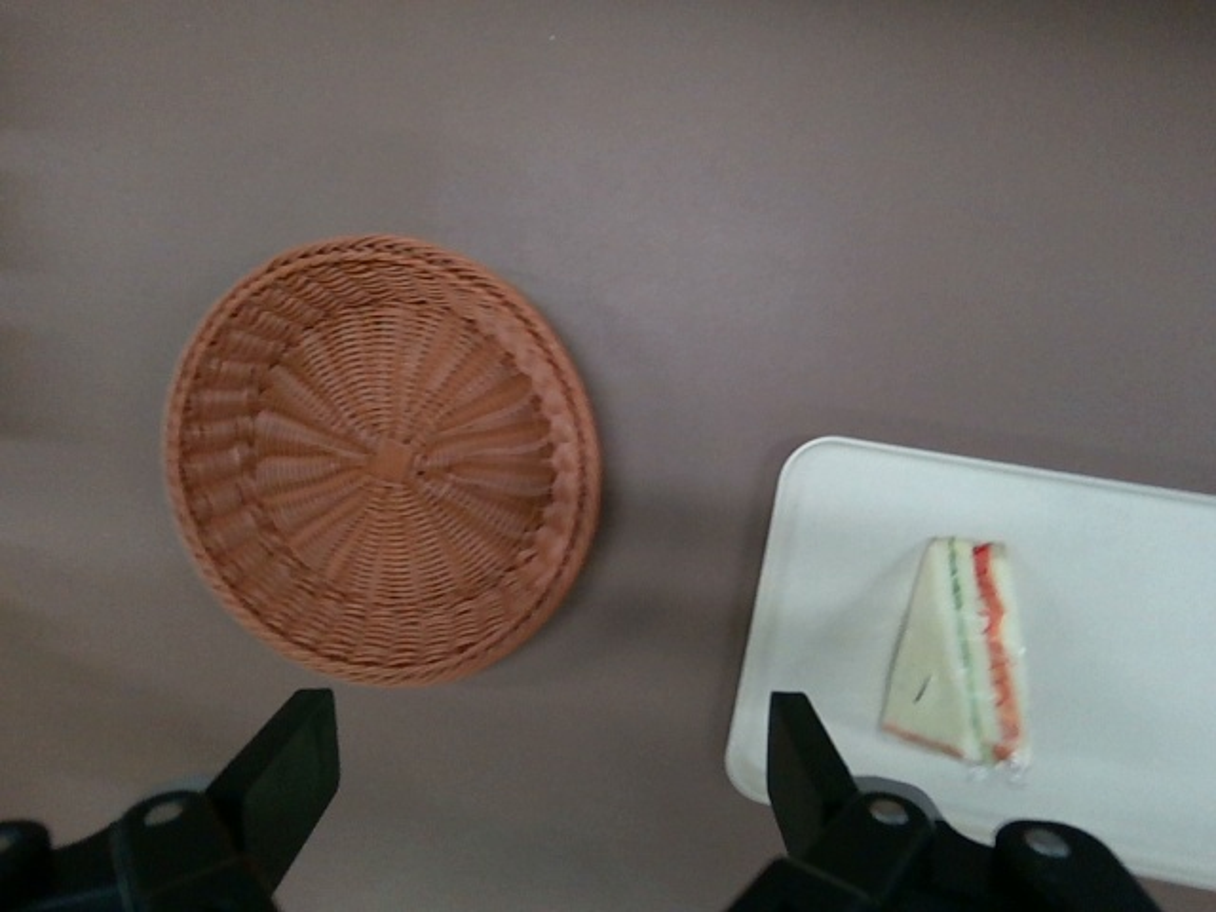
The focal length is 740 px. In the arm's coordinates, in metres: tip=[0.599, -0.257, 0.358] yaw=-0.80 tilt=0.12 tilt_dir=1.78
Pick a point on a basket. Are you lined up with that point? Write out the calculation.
Basket: pixel (382, 458)
Spot straight below the gripper: (644, 489)
Error right in the image ≈ -0.180 m
Error up in the image ≈ 0.023 m
Image right, in the arm's axes = (cos(yaw), sin(yaw)) = (cos(-0.80), sin(-0.80)) = (0.697, -0.717)
Image up, in the arm's axes = (-sin(yaw), cos(yaw)) = (0.717, 0.697)
Move = error right · image right + error up · image up = -0.180 · (0.697, -0.717) + 0.023 · (0.717, 0.697) = (-0.109, 0.145) m
Goal = tip + move = (0.599, -0.257) + (-0.109, 0.145) = (0.490, -0.112) m
Distance to move = √((-0.109)² + 0.145²) = 0.181 m
Lined up (within 0.02 m)? 0.181 ≥ 0.02, so no
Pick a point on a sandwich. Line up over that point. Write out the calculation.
Sandwich: pixel (960, 652)
Spot straight below the gripper: (644, 489)
Error right in the image ≈ 0.194 m
Error up in the image ≈ -0.091 m
Image right, in the arm's axes = (cos(yaw), sin(yaw)) = (cos(-0.80), sin(-0.80)) = (0.697, -0.717)
Image up, in the arm's axes = (-sin(yaw), cos(yaw)) = (0.717, 0.697)
Move = error right · image right + error up · image up = 0.194 · (0.697, -0.717) + (-0.091) · (0.717, 0.697) = (0.070, -0.203) m
Goal = tip + move = (0.599, -0.257) + (0.070, -0.203) = (0.669, -0.460) m
Distance to move = √(0.070² + (-0.203)²) = 0.215 m
Lined up before moving (within 0.02 m)? 0.215 ≥ 0.02, so no
